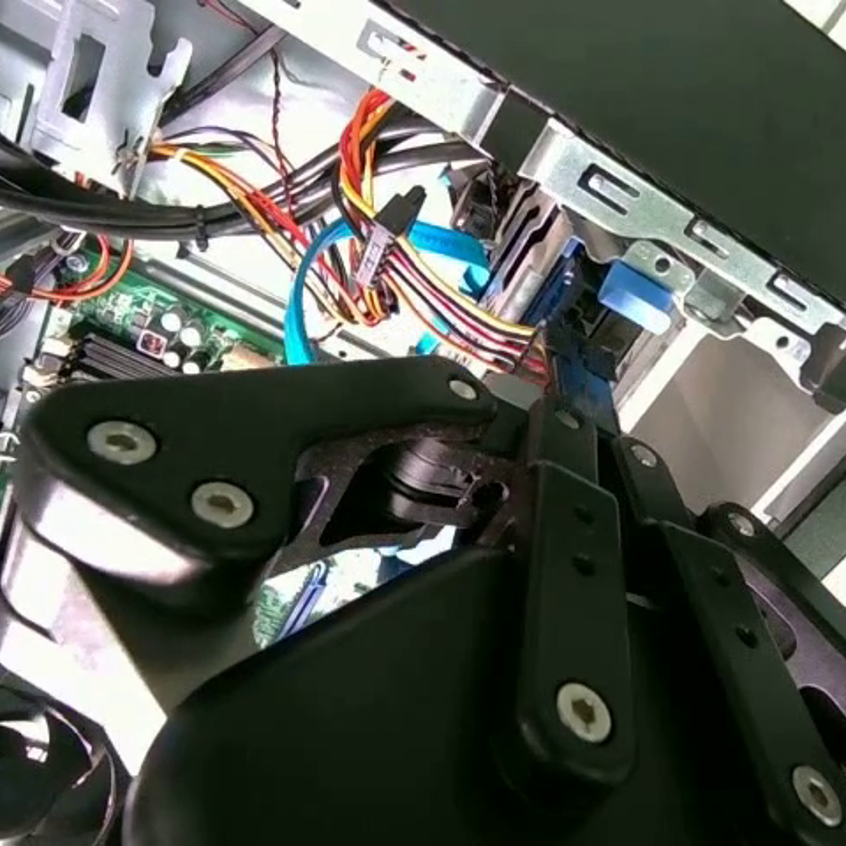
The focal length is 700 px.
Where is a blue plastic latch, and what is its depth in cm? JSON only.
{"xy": [631, 295], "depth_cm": 15.5}
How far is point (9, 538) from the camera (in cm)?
6.8
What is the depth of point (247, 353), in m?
0.311
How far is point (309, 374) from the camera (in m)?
0.095
